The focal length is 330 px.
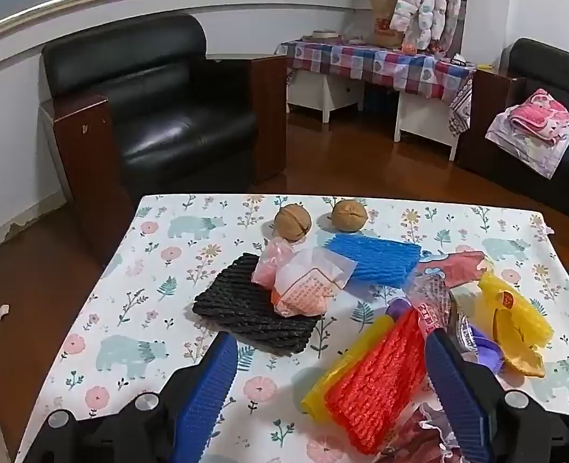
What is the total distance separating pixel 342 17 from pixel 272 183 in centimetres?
174.4

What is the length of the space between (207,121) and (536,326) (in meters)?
1.174

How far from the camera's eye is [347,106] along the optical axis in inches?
88.71

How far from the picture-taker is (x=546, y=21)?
125.1cm

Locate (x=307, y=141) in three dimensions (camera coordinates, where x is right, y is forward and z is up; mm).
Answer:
(123, 1843, 507)

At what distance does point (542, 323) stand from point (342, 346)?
156 millimetres

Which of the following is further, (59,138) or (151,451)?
(59,138)

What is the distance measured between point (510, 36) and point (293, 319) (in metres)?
2.269

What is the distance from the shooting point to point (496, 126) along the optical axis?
124.4 centimetres

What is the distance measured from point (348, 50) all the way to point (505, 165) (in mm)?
1070

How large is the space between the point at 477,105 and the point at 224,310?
1.564 metres

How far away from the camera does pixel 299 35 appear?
2068mm

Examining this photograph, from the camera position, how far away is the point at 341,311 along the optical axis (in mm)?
264

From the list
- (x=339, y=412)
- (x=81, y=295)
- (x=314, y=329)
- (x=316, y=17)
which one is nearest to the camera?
(x=339, y=412)

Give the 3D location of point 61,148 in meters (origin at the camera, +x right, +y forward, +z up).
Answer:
(-0.638, 0.771, 0.238)

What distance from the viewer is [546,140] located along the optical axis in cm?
107.3

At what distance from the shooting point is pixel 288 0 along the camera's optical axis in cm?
182.4

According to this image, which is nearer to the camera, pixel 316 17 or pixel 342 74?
pixel 342 74

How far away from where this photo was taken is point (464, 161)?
1.499 m

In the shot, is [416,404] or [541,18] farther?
[541,18]

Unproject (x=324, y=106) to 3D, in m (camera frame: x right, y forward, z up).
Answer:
(0.241, 2.054, 0.811)

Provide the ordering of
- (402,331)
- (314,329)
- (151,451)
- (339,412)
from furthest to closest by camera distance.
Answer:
(314,329)
(402,331)
(339,412)
(151,451)

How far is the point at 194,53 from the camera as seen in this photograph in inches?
56.11
